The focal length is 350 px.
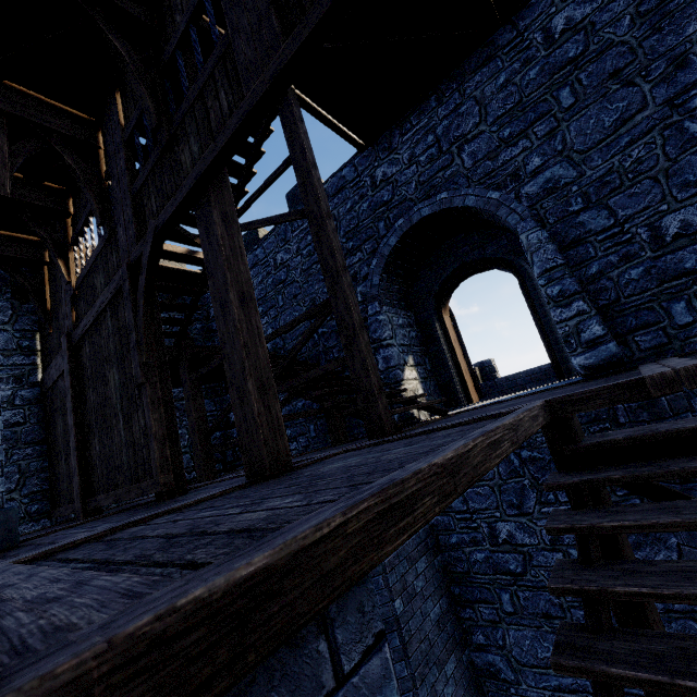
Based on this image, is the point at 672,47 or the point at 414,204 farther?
the point at 414,204

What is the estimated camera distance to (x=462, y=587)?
614 centimetres

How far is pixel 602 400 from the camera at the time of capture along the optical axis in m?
2.57

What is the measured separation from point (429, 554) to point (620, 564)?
4.74 m

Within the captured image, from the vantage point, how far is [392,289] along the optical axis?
764cm

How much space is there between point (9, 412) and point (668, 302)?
38.7 ft

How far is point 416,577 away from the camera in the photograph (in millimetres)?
5703

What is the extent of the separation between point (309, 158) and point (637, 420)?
5.42 m

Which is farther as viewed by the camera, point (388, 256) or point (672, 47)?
point (388, 256)

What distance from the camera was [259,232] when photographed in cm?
1259

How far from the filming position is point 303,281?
29.0 ft

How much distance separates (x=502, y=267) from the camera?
714 centimetres

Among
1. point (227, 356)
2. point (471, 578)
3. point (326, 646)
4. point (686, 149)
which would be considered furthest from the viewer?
point (471, 578)

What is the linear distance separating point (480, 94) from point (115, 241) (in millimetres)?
6429

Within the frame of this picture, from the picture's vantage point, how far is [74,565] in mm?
1336

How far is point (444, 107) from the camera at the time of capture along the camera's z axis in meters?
6.46

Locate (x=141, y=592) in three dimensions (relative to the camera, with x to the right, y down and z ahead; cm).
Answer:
(-37, 44, 62)

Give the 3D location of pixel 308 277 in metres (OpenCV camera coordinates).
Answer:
(-0.99, -1.78, 8.70)

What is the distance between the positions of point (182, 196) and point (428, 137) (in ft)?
16.5

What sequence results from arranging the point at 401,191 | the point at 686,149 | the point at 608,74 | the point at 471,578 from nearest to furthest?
1. the point at 686,149
2. the point at 608,74
3. the point at 471,578
4. the point at 401,191

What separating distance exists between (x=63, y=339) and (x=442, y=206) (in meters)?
7.34

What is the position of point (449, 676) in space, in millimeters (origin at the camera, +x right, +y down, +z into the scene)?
(1580, 5149, 5465)

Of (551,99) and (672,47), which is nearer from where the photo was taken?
(672,47)
